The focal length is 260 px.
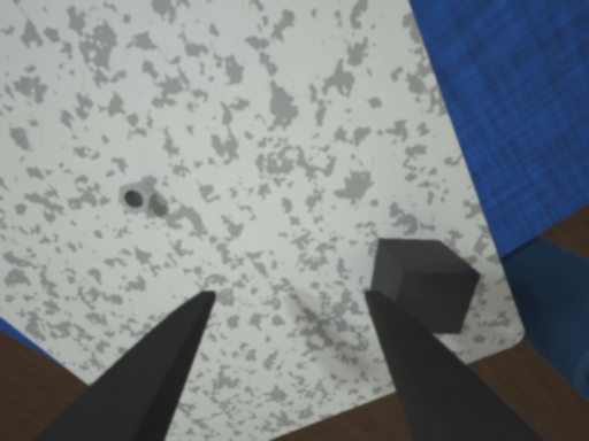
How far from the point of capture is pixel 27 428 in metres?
1.579

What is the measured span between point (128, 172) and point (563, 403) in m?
2.421

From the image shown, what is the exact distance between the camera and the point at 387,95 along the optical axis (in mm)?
133

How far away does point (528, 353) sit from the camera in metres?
1.374

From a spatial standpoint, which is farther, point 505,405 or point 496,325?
point 496,325

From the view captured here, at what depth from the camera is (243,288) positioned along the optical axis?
17.6 centimetres

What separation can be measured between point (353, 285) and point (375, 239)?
0.036 meters

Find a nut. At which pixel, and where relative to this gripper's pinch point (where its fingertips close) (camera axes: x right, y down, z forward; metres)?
(130, 199), offset (-0.091, -0.045, 0.031)

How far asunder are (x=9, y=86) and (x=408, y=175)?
21.2cm

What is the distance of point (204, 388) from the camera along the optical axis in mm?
211

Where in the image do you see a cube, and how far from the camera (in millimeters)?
[426, 281], 129 millimeters

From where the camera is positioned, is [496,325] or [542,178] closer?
[542,178]

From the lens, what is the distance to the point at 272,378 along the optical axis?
208 millimetres

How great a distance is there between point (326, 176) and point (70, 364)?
0.240 metres

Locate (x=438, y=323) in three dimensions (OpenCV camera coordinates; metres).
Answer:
(0.077, 0.055, 0.139)

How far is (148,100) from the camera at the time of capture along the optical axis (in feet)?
0.437

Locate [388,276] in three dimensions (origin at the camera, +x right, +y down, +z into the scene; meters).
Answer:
(0.052, 0.031, 0.145)

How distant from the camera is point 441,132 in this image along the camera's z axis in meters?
0.140
